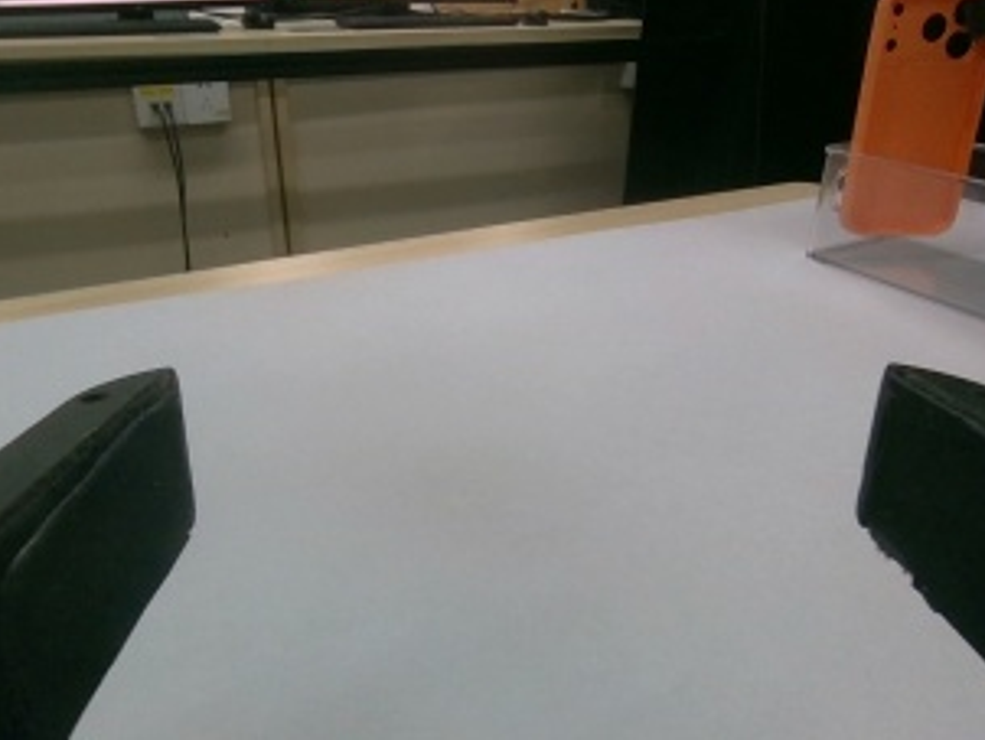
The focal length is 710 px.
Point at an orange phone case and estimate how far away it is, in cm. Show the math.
Pixel: (927, 79)
Edges: (863, 94), (978, 115)
Size in the image = √((978 − 863)² + (115 − 94)²) = 117 px
True size ≈ 7.3 cm
Depth = focal length × true size ÷ size in the image = 710 × 7.3 ÷ 117 = 44.3 cm
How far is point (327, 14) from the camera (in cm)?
170.8
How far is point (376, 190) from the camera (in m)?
1.631
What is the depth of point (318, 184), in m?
1.559
